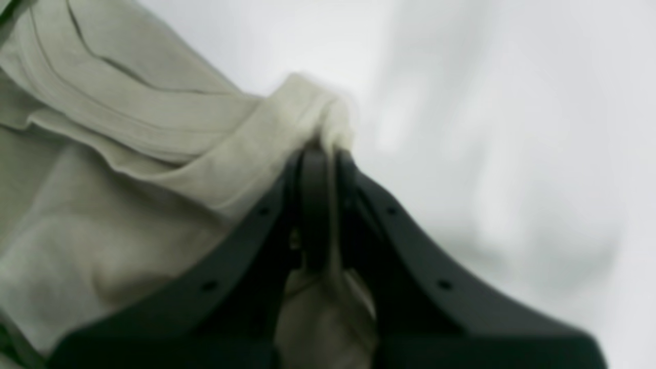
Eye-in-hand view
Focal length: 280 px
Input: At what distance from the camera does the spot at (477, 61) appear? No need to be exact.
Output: 6 inches
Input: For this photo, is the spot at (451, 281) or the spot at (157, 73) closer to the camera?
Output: The spot at (451, 281)
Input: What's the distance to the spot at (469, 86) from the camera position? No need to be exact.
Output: 6 inches
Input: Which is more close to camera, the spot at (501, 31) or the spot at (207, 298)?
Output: The spot at (207, 298)
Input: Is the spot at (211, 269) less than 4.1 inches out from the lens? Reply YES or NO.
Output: YES
